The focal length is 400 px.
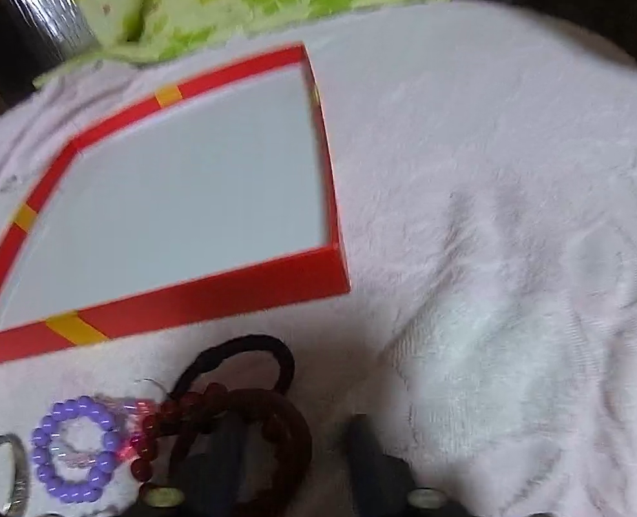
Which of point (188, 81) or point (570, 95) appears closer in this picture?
point (570, 95)

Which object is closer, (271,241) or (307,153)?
(271,241)

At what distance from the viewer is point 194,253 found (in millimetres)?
205

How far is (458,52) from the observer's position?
1.068 ft

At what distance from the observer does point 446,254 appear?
6.86 inches

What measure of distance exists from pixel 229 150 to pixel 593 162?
0.239 metres

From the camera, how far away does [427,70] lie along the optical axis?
0.998ft

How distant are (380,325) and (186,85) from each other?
0.307 metres

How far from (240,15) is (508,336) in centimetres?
67.6

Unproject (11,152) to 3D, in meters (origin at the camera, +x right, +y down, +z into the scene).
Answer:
(-0.478, -0.194, 0.480)

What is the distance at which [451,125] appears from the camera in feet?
0.799

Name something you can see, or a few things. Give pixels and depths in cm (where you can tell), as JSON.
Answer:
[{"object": "red tray", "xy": [218, 297], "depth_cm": 16.3}, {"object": "dark red bracelet", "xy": [276, 438]}]

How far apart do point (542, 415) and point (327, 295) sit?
3.90 inches

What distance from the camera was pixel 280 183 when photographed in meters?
0.225

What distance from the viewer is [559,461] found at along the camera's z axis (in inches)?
4.05

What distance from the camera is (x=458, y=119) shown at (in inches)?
9.71

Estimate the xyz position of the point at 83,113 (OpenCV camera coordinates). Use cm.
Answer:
(-34.5, -23.4, 49.8)

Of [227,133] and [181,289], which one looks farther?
[227,133]
